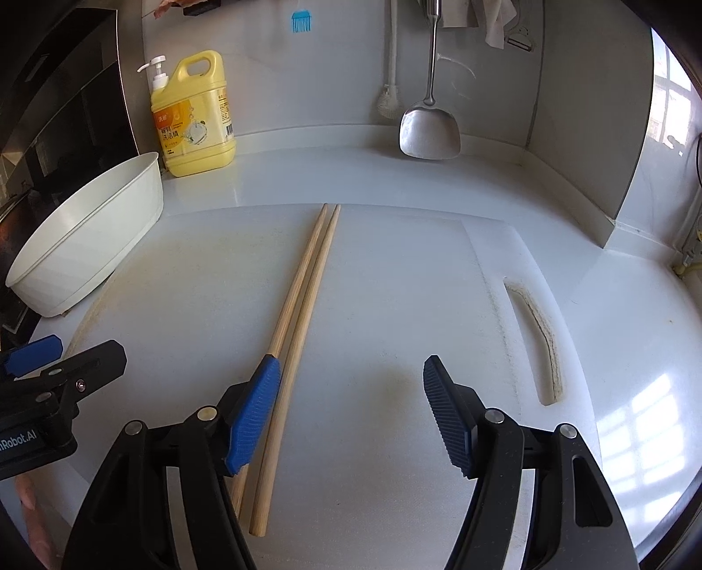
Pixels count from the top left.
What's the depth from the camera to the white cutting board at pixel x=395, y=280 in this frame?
0.172 meters
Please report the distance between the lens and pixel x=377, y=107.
0.371 meters
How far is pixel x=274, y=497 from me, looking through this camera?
0.088 meters
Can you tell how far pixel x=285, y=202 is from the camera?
0.266 meters
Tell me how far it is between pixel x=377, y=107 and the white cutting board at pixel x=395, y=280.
0.371 meters
